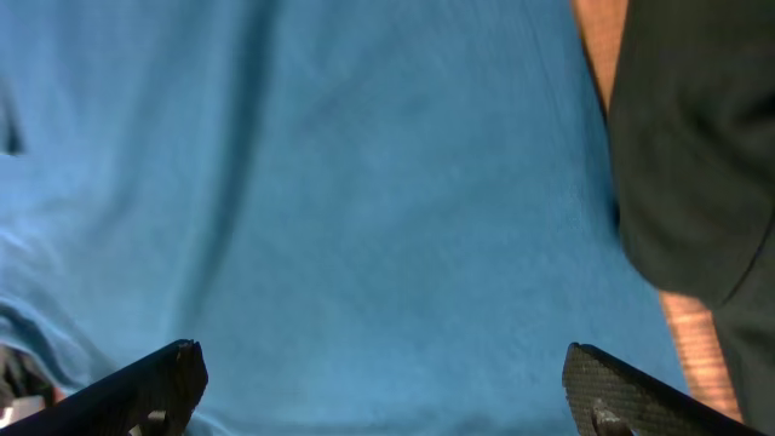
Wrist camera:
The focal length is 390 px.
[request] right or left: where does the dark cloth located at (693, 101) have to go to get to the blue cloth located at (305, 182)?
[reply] Left.
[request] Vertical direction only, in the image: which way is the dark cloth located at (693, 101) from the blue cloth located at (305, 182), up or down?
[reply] Up.
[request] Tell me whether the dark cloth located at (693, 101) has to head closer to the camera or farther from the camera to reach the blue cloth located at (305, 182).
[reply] Farther.
